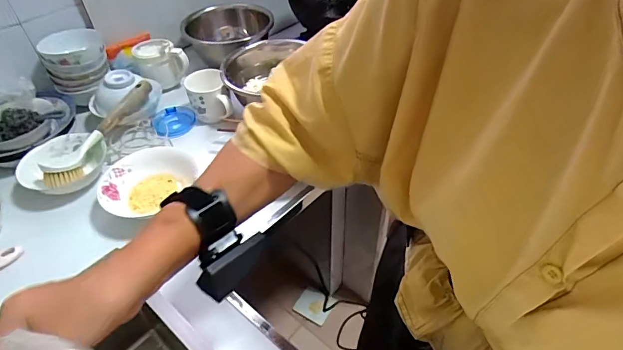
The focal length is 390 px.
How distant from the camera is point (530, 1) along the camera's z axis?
8.58 inches

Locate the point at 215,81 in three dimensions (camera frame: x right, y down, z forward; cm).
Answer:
(-19.8, -19.4, 81.2)

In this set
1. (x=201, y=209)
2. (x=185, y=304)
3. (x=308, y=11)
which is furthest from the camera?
(x=308, y=11)

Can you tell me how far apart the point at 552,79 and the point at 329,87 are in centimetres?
16.8

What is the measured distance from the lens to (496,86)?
243 millimetres

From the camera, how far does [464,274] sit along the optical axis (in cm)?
29.7

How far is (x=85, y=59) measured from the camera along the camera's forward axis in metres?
0.788

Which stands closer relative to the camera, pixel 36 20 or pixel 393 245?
pixel 393 245

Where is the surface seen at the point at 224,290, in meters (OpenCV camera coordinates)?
(-0.073, 0.098, 0.333)

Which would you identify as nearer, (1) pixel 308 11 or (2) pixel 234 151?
(2) pixel 234 151

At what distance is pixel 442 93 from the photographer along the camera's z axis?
278 mm

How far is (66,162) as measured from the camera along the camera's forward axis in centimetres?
65.0

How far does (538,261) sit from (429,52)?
0.152 meters

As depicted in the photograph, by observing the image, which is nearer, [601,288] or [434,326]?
[601,288]

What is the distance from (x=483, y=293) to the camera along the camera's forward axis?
0.923ft

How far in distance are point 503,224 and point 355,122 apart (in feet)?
0.453

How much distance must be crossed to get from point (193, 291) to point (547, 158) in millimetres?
440

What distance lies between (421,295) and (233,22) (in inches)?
34.71

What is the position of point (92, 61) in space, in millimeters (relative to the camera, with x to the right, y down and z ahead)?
(-443, -230, 794)

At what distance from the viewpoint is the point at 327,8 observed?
1176 mm

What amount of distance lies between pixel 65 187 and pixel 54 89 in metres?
0.284

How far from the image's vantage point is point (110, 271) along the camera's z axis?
290 millimetres

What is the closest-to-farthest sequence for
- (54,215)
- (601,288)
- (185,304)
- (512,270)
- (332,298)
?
(601,288)
(512,270)
(185,304)
(54,215)
(332,298)
